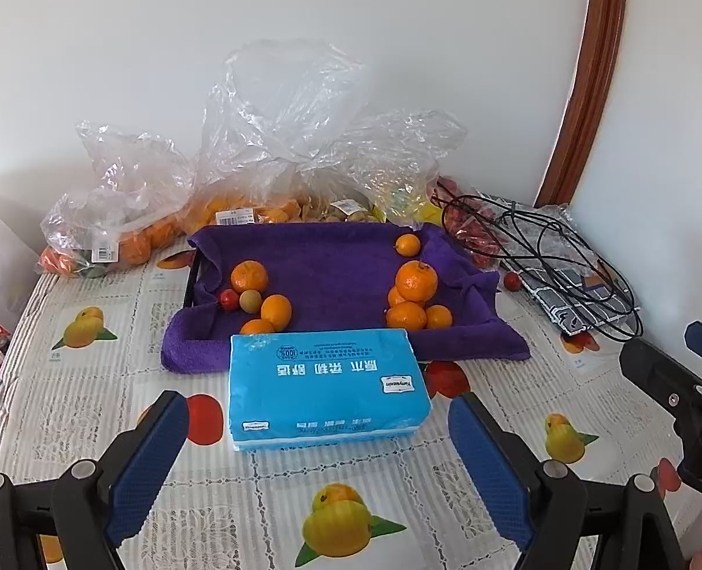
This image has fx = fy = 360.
Prompt: What distance separates the surface at (429, 89) from the surface at (78, 73)?
[1] 55.0cm
[2] 35.6cm
Response: [1] 55.0cm

Prompt: How far is the surface at (78, 73) from me, looking through this camera?
[1] 32.9cm
[2] 9.7cm
[3] 17.9cm
Response: [1] 32.9cm

Prompt: is the surface at (110, 256) more distant from the lens than the surface at (272, 397)
[1] Yes
[2] No
Response: [1] Yes

Prompt: How far back from the lens is the surface at (429, 89)?
[1] 89.5cm
[2] 154.9cm
[3] 51.7cm
[4] 29.9cm
Response: [3] 51.7cm

Prompt: Range to the surface at (431, 447)?
[1] 61.7cm
[2] 13.5cm
[3] 28.8cm
[4] 132.0cm
Response: [3] 28.8cm

